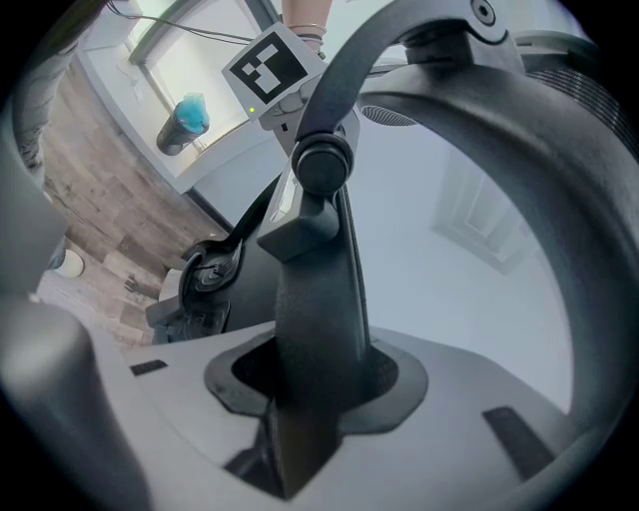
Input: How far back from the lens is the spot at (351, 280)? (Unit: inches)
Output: 3.4 in
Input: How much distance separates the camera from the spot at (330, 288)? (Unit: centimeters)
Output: 8.7 cm
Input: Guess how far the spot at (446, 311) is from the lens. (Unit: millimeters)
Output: 714 mm
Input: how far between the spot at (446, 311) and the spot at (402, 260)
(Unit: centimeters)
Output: 44.0 cm
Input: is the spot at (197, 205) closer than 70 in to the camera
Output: yes
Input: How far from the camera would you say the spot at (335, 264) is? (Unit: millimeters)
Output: 93 mm
